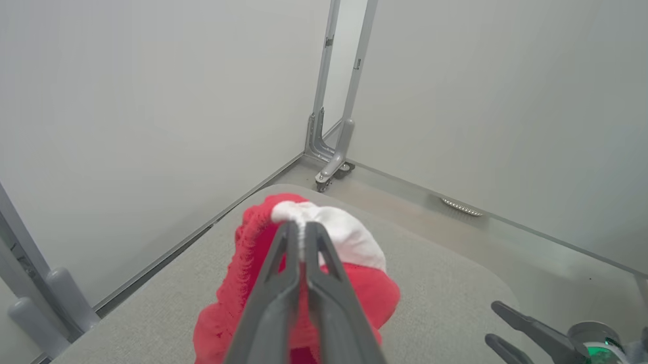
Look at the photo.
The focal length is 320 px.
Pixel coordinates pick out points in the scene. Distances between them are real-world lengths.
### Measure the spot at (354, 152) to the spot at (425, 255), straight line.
30.5 inches.

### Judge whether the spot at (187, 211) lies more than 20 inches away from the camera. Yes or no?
Yes.

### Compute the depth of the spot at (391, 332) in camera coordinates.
17.4 inches.

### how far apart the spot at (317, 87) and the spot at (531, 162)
30.1 inches.

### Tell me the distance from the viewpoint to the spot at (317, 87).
48.1 inches.

